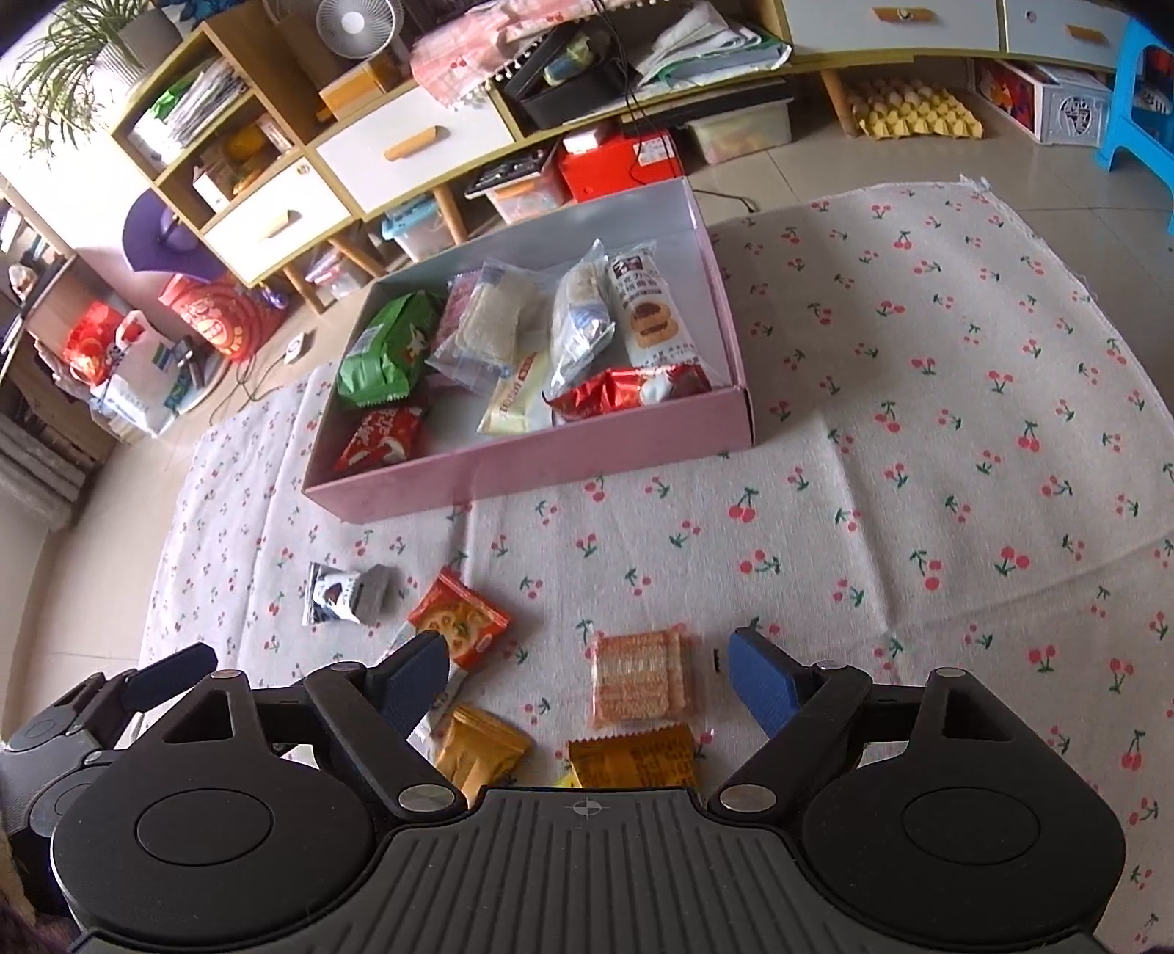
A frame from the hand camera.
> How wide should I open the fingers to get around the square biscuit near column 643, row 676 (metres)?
0.04 m
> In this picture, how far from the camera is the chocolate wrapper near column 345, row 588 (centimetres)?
28 cm
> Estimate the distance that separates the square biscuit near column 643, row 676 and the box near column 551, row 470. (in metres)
0.11 m
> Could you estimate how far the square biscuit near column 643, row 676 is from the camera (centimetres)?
20 cm
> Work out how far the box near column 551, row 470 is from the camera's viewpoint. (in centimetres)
27 cm
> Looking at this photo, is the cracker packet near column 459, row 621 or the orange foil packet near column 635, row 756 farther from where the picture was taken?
the cracker packet
